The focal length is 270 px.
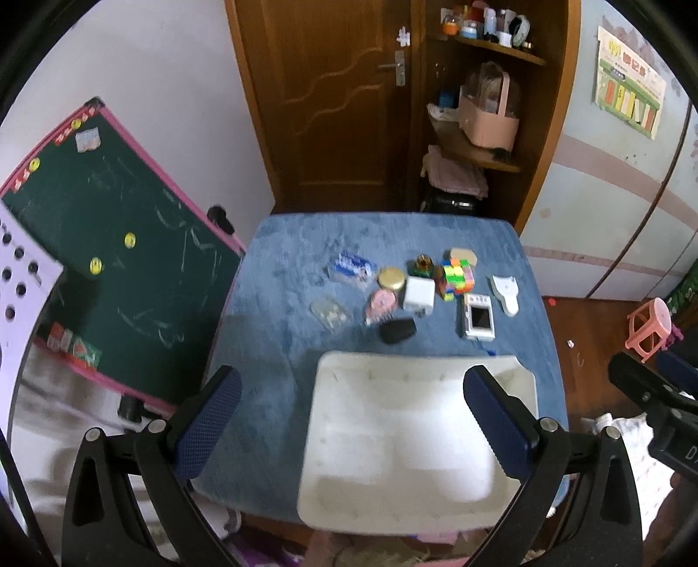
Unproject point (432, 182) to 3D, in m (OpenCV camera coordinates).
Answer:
(0.349, -0.460, 1.024)

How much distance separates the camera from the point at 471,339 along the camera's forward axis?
1.410ft

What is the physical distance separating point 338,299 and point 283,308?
0.10 meters

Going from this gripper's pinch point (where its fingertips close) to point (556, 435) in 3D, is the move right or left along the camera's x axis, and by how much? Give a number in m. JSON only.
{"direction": "right", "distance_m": 0.062}

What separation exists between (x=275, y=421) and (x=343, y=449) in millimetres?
115

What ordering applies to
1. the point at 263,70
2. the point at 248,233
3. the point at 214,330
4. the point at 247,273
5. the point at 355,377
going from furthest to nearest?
the point at 248,233 → the point at 263,70 → the point at 214,330 → the point at 247,273 → the point at 355,377

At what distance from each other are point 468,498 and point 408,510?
9.2 centimetres

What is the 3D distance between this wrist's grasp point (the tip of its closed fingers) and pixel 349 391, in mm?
294

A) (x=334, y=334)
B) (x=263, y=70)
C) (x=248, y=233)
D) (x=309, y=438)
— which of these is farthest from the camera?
(x=248, y=233)

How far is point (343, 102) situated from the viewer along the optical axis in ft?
3.55

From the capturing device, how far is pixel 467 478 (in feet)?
0.98

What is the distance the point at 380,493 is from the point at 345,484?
5.3 centimetres

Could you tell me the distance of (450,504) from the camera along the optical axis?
28.0 cm

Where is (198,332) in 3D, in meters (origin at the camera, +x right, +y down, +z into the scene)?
(-0.366, 0.097, 0.572)

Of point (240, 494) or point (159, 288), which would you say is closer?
point (240, 494)

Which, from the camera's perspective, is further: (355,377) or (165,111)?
(165,111)

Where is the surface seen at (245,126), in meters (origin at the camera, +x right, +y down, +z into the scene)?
(-0.532, -0.844, 1.103)

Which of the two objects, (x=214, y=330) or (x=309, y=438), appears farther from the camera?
(x=214, y=330)

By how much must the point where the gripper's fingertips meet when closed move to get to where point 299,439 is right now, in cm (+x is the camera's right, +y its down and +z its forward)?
(-7.6, 18.9, 22.9)

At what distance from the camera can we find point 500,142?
726 mm

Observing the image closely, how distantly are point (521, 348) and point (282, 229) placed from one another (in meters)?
0.58

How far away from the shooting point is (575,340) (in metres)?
1.03

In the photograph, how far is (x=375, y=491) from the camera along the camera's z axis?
0.31 meters

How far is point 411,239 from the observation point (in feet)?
1.87

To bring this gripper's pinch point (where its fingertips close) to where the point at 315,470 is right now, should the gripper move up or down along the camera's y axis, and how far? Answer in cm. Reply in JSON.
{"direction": "down", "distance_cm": 20.7}

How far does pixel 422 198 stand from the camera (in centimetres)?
138.4

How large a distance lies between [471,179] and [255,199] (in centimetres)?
110.8
